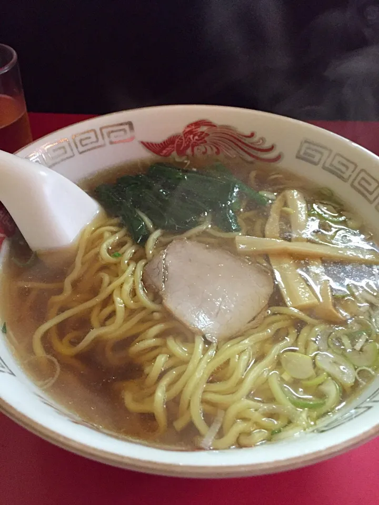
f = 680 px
| the bamboo shoot strip at pixel 313,263 camera range | 13.1 inches |
| viewer distance to the sliced chashu pork | 12.9 inches |
| the chopped green onion at pixel 303,400 depth value | 11.3 inches |
| spatial distance the sliced chashu pork at pixel 208,288 to the bamboo shoot strip at pixel 313,263 | 2.1 inches |
